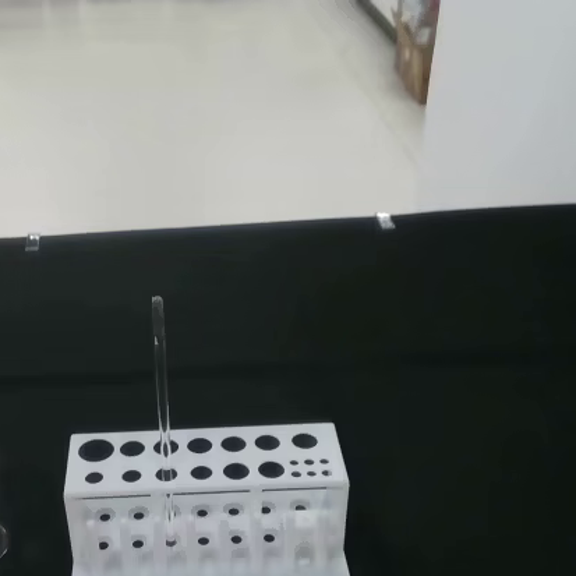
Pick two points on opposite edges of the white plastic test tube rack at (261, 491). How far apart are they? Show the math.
Actual span: about 22.5 cm
Opposite edges: (68, 515), (346, 503)
Span in pixels = sqrt((346 - 68)^2 + (515 - 503)^2) = 278 px
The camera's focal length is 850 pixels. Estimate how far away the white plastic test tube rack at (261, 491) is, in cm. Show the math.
Distance = focal length * actual span / span in pixels = 850 * 22.5 / 278 = 68.8 cm
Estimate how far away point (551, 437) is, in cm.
83.8
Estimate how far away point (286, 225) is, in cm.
121.2
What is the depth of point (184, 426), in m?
0.87
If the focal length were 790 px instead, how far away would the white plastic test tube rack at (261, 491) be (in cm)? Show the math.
Distance = focal length * actual span / span in pixels = 790 * 22.5 / 278 = 63.9 cm
